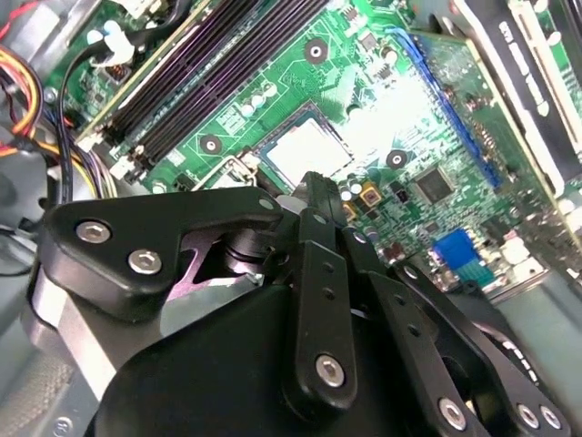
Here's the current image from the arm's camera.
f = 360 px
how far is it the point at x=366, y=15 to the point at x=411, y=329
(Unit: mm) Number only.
148
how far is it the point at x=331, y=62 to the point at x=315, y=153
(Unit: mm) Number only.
47
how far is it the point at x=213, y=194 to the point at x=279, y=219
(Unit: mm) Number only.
23
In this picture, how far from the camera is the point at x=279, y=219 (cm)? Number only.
11.6
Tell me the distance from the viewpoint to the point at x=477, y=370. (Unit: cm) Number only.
9.3
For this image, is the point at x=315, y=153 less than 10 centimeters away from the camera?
no
